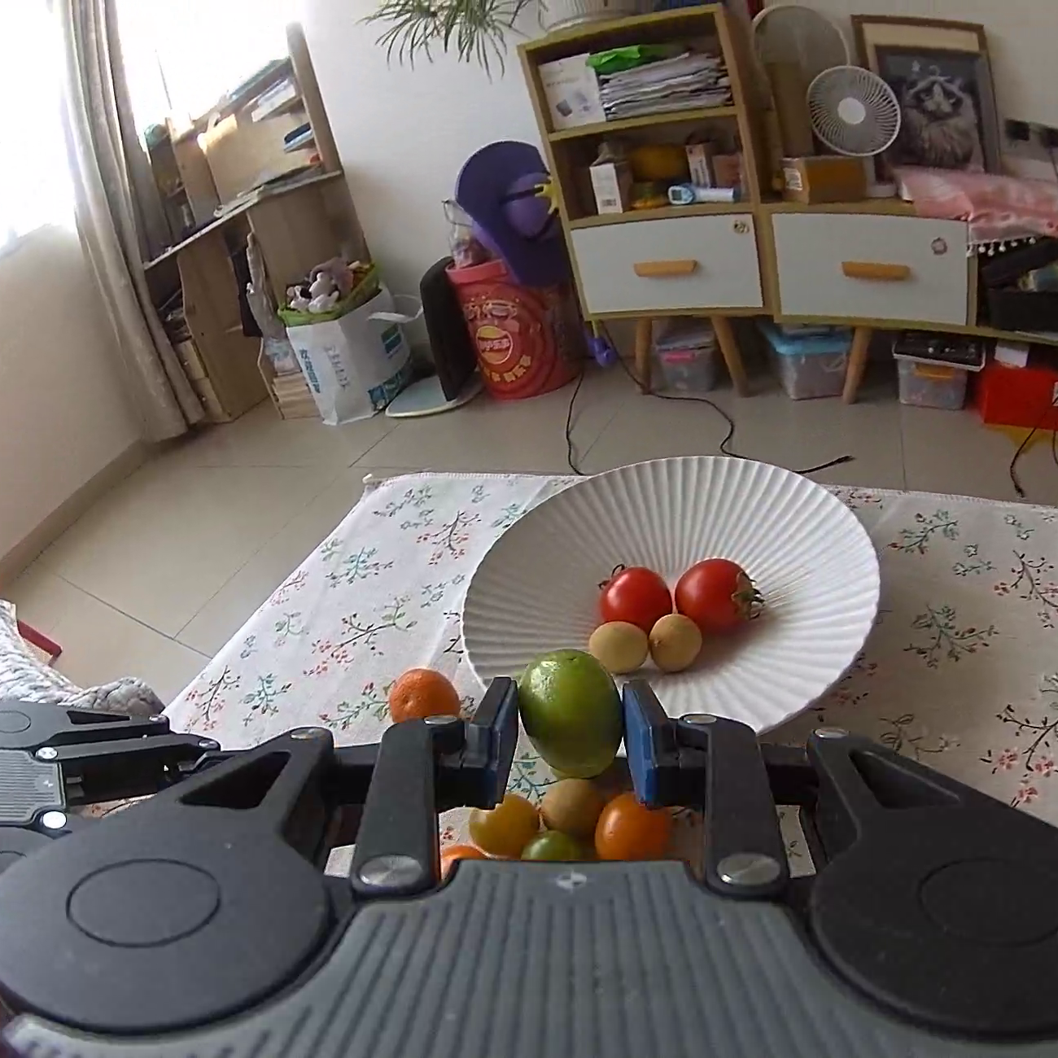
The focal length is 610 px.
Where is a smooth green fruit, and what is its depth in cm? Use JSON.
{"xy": [571, 710], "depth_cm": 12.5}
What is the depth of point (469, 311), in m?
1.300
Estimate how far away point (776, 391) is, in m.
1.167
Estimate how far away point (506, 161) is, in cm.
109.3
